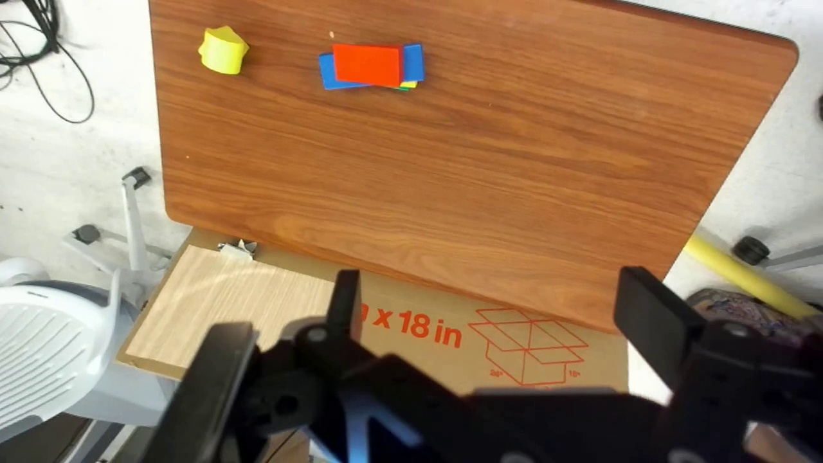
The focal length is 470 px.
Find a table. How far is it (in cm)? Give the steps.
Location: (483, 173)
Opposite edges: (154, 64), (718, 190)
Apparent span = √((718 - 154)² + (190 - 64)²) = 578 px
Physical span ≈ 59.7 cm
Distance from the camera = focal length × physical span / apparent span = 470 × 59.7 / 578 = 48.5 cm
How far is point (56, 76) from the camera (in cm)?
142.1
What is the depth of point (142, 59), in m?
1.347
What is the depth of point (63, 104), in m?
1.468
